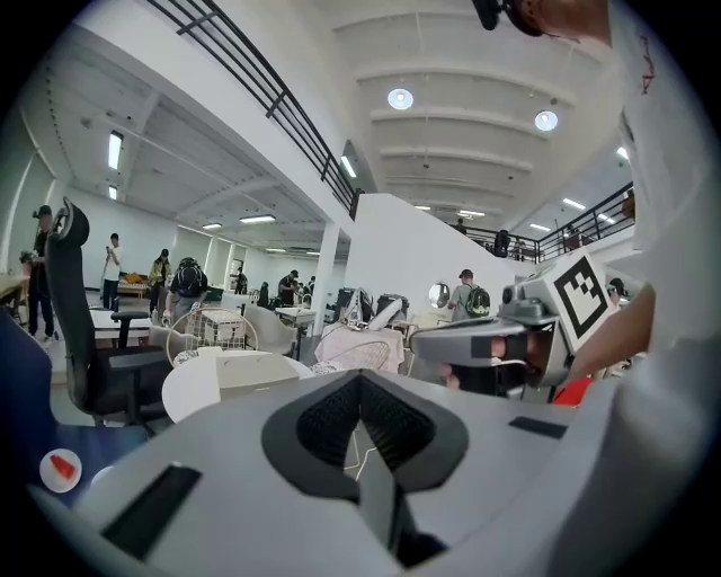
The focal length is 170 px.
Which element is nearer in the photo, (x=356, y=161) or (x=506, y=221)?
(x=356, y=161)

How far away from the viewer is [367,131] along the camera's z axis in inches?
159.11

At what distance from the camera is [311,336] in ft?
10.838

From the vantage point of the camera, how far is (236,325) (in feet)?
5.634

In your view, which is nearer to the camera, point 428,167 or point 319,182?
point 319,182

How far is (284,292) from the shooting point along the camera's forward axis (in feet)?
15.041

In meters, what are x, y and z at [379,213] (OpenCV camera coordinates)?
(0.506, -1.901, 4.132)

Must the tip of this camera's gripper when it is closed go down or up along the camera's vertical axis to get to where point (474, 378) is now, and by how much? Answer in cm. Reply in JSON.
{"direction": "down", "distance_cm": 4.0}

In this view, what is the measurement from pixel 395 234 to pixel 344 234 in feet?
4.110

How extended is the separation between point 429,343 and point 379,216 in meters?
4.405

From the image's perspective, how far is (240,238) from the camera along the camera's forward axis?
5382mm

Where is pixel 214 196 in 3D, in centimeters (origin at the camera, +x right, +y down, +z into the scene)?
(-310.2, -196.0, 274.0)

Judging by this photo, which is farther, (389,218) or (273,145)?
(389,218)

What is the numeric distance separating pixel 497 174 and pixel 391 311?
7.188 m

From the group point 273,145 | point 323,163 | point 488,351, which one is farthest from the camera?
point 323,163

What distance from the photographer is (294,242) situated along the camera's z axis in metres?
6.073

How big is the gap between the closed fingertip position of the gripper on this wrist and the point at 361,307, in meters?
1.588

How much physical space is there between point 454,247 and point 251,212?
503.2 centimetres

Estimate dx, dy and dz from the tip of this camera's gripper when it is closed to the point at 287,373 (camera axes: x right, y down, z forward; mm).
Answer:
(-235, 220, 375)

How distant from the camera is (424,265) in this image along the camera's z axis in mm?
3695

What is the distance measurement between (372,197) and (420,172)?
337.3 cm

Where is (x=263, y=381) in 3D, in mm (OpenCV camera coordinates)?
(-273, 267, 411)

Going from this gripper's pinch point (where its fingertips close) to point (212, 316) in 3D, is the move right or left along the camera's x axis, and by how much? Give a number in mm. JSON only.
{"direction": "left", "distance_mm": 1610}

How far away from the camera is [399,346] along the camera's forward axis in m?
1.676

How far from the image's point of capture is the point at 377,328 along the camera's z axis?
1.621 metres

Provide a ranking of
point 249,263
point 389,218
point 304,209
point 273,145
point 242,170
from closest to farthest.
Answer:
point 273,145, point 242,170, point 304,209, point 389,218, point 249,263

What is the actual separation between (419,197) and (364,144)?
163.89 inches
